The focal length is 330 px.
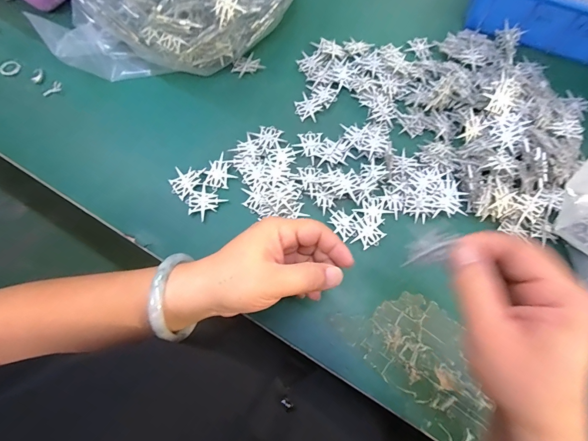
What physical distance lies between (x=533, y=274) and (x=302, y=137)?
0.266m

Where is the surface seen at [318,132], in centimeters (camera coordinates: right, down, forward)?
(2.9, -9.9, 37.3)

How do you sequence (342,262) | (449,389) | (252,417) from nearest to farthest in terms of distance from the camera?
(252,417) → (342,262) → (449,389)

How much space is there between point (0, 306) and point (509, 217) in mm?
457

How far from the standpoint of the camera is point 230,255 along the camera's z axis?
0.247 m

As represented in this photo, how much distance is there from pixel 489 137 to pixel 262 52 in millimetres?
287

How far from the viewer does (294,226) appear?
253 millimetres

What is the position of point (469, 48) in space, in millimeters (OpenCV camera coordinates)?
(216, -211, 384)

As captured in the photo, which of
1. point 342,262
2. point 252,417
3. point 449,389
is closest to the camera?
point 252,417

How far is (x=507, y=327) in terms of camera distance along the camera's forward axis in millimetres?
165

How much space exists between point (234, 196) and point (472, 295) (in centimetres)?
24.9

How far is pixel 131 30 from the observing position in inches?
14.25

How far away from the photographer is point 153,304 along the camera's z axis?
244 millimetres

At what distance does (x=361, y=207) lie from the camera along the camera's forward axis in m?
0.341

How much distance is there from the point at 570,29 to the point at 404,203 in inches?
11.61

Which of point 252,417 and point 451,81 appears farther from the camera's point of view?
point 451,81

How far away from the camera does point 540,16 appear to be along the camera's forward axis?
14.29 inches

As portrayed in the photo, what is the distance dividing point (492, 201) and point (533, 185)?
0.065 metres

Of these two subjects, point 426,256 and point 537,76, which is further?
point 537,76

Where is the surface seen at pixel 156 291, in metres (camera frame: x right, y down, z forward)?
(-0.098, 0.052, 0.248)

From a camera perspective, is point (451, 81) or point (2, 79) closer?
point (451, 81)

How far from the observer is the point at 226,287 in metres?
0.234

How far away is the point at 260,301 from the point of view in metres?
0.238
